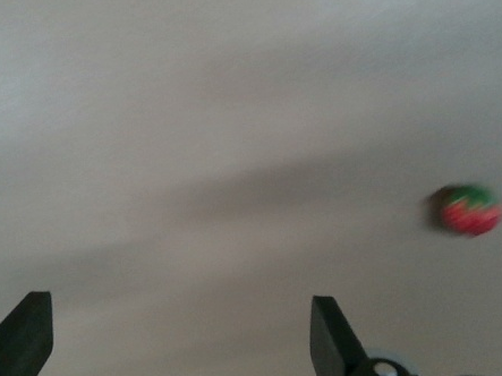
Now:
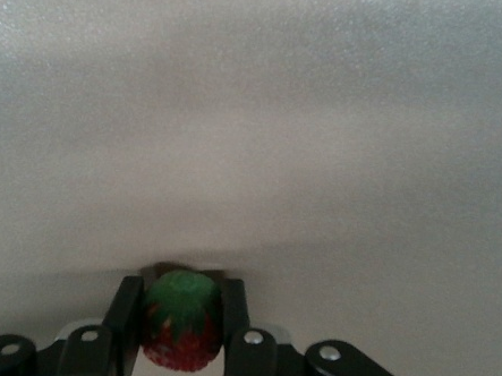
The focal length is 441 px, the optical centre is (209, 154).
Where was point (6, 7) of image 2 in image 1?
[380, 62]
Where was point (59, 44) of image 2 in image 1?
[404, 76]
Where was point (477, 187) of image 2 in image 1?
out of view
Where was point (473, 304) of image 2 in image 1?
out of view
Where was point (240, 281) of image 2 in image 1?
on the gripper
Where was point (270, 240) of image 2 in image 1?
out of view
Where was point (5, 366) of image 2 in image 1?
on the gripper
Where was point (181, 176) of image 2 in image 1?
[462, 133]
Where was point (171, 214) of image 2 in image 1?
[458, 154]
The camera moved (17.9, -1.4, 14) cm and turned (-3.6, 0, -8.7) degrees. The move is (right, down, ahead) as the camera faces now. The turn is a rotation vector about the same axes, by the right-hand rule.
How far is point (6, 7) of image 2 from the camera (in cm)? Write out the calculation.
Same point in image 1: (380, 62)
Lens distortion: small
Corrected for the turn = (380, 62) rotated by (3.6, 0, 8.7) degrees = (397, 60)
Parallax in x = 397 - 6 = 391 px
Pixels from centre = 397 - 209 = 188 px
Depth = (focal length × move right - pixels from centre × move ahead) / parallax = (441 × 17.9 - 188 × 14) / 391 = (7893.9 - 2632) / 391 = 5261.9 / 391 = 13.5 cm
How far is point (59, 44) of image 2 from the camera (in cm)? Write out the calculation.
Same point in image 1: (404, 76)
Lens distortion: small
Corrected for the turn = (404, 76) rotated by (3.6, 0, 8.7) degrees = (418, 78)
Parallax in x = 418 - 59 = 359 px
Pixels from centre = 418 - 209 = 209 px
Depth = (focal length × move right - pixels from centre × move ahead) / parallax = (441 × 17.9 - 209 × 14) / 359 = (7893.9 - 2926) / 359 = 4967.9 / 359 = 13.8 cm
